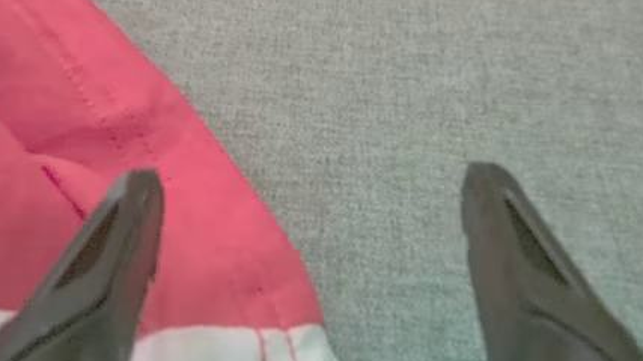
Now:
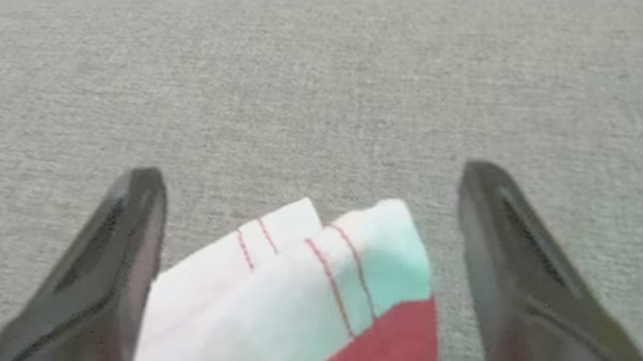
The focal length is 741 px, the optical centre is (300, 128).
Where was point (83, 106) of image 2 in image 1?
out of view
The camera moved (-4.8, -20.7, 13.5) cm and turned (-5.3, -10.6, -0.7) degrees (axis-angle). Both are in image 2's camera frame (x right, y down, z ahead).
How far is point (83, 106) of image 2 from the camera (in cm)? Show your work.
Same point in image 1: out of view, so can't triangulate
Depth by eye ≈ 21.0 cm
